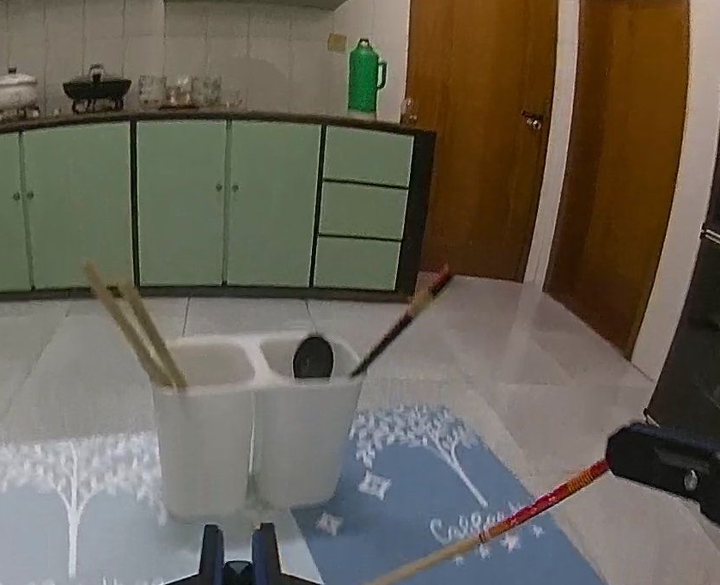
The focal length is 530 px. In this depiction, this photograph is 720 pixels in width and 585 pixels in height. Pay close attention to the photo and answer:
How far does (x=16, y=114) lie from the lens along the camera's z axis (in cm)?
185.5

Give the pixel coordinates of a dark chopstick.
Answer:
(400, 326)

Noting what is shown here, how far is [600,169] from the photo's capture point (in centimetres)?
271.7

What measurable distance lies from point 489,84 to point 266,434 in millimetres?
2753

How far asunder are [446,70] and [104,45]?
1.69 m

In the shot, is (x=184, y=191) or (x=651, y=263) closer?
(x=184, y=191)

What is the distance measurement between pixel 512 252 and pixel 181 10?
2.20m

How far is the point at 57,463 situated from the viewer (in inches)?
15.00

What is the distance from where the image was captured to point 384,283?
2.33m

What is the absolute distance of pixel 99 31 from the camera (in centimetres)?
210.4

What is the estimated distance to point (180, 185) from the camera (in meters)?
1.97

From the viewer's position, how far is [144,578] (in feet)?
0.97

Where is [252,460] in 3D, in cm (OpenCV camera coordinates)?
(-8.0, 12.7, 37.7)

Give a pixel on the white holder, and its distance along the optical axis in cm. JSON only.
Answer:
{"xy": [254, 421], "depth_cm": 34.9}

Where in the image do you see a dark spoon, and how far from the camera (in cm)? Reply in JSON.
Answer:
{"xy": [312, 358], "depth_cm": 40.7}

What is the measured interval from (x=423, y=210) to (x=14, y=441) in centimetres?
178.8

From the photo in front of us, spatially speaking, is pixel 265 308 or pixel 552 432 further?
pixel 265 308

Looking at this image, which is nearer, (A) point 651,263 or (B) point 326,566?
(B) point 326,566

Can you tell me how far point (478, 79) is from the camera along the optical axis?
8.711 ft

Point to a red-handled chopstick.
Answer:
[472, 544]

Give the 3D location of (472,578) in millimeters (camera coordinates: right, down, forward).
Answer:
(94, 206, 350)
